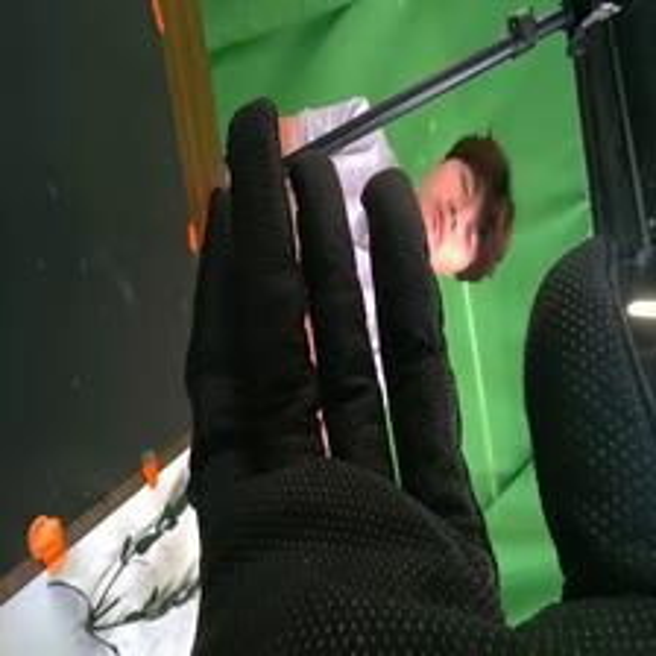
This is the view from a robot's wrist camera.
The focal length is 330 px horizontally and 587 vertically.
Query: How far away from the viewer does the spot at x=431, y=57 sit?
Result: Looking through the camera, the spot at x=431, y=57 is about 1197 millimetres away.
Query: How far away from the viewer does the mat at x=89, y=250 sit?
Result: Looking through the camera, the mat at x=89, y=250 is about 245 millimetres away.
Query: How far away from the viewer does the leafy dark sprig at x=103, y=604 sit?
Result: Looking through the camera, the leafy dark sprig at x=103, y=604 is about 213 millimetres away.
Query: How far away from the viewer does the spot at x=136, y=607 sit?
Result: Looking through the camera, the spot at x=136, y=607 is about 237 millimetres away.
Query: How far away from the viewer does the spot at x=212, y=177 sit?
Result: Looking through the camera, the spot at x=212, y=177 is about 484 millimetres away.
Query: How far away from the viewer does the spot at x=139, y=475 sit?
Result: Looking through the camera, the spot at x=139, y=475 is about 258 millimetres away.
